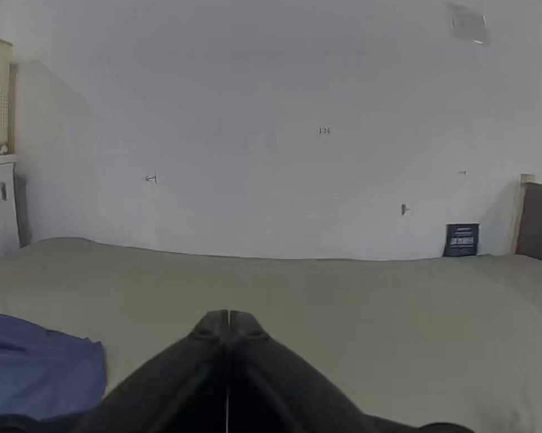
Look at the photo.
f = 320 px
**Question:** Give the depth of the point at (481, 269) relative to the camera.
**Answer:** Looks like 102.6 centimetres.

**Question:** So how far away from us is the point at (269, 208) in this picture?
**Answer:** 117.4 centimetres.

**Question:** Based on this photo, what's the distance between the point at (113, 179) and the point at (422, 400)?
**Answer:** The distance is about 120.9 centimetres.

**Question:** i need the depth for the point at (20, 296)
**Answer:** Estimated at 63.0 centimetres.

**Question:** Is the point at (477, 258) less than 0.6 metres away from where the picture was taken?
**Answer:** No

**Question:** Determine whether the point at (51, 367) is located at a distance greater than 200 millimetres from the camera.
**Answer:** Yes

